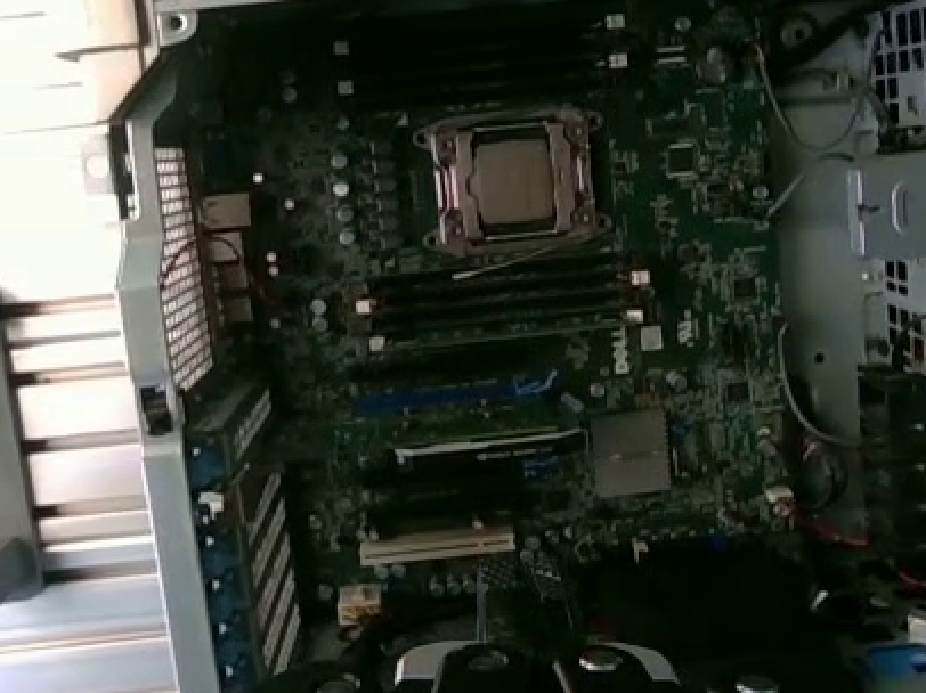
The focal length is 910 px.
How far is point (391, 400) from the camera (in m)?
0.497
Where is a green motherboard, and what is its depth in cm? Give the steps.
Location: (498, 265)
Endpoints: (223, 309), (776, 280)
Apparent span = sqrt((776 - 223)^2 + (309 - 280)^2) = 554 px
Physical span ≈ 30.2 cm
Distance = focal length * physical span / apparent span = 910 * 30.2 / 554 = 49.6 cm
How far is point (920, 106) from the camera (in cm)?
45.5
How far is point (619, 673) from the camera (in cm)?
10.6
